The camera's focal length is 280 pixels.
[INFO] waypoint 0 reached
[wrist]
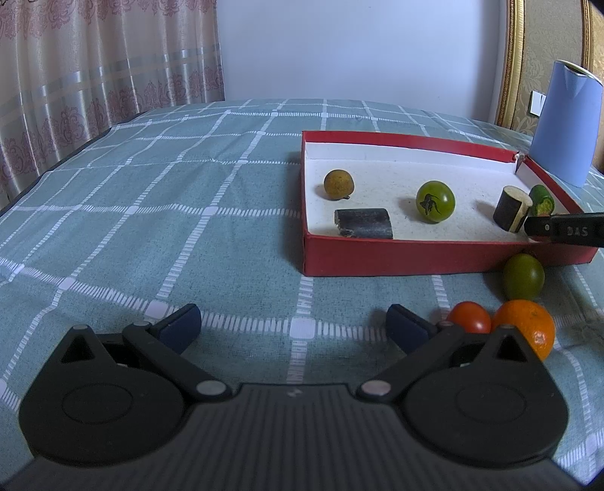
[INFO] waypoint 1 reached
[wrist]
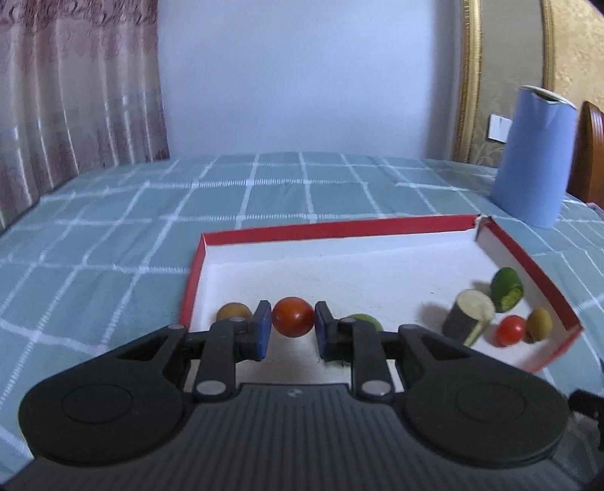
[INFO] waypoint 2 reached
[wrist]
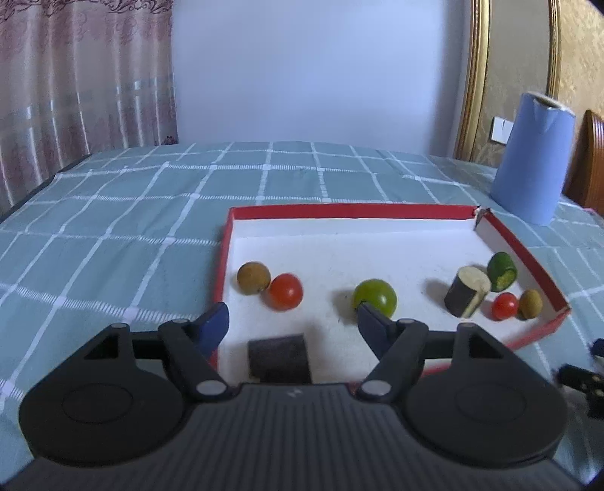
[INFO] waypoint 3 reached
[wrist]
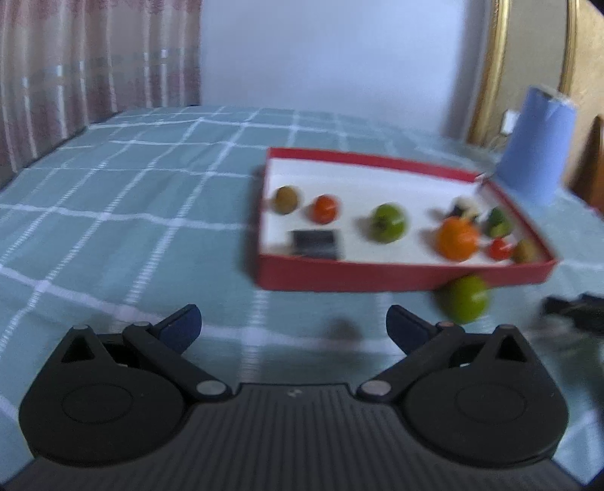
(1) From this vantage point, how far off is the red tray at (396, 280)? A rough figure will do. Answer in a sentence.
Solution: Along the camera's viewing axis, the red tray at (396, 280) is 19 centimetres out.
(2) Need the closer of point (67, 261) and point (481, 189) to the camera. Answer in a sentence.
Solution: In this photo, of point (67, 261) and point (481, 189), the one closer to the camera is point (67, 261).
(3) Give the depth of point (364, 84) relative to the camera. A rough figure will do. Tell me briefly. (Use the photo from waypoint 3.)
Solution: The camera sees point (364, 84) at a depth of 97 centimetres.
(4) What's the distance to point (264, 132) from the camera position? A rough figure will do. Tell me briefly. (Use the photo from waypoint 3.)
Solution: The range from the camera to point (264, 132) is 46 centimetres.
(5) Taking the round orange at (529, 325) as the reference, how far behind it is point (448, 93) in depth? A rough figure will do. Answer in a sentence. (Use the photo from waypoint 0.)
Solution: Point (448, 93) is more remote from the camera than the round orange at (529, 325) by 76 centimetres.
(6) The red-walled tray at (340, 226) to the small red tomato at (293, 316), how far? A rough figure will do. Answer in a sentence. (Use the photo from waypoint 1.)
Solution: Taking depth into account, the red-walled tray at (340, 226) and the small red tomato at (293, 316) are 14 centimetres apart.
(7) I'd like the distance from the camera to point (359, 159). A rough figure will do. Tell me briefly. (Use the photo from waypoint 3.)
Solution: Point (359, 159) is at a depth of 33 centimetres.
